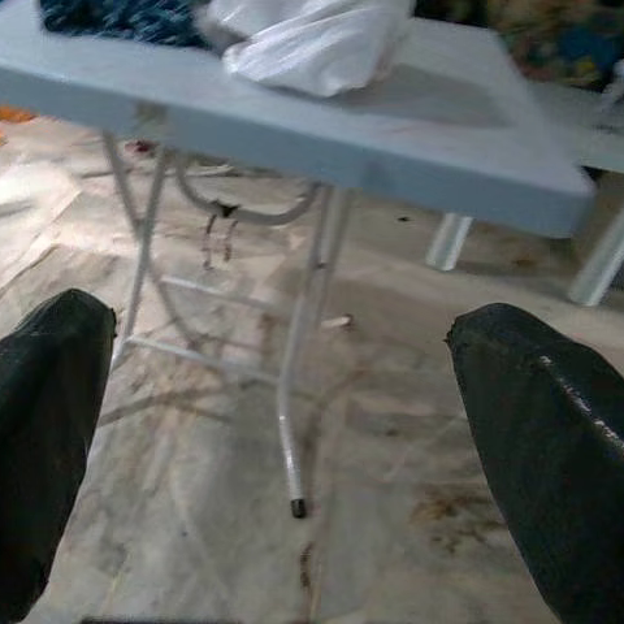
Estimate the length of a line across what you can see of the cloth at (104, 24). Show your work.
True size ≈ 16.2 cm
Opposite edges: (43, 24), (194, 24)
Apparent size = 194 - 43 = 151 px
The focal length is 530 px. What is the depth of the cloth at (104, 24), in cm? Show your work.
Depth = focal length × true size / apparent size = 530 × 16.2 / 151 = 56.9 cm
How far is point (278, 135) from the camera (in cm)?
43.2
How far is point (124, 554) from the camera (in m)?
0.850
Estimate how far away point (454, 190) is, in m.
0.429
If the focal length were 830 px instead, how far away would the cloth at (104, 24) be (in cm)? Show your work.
Depth = focal length × true size / apparent size = 830 × 16.2 / 151 = 89.0 cm
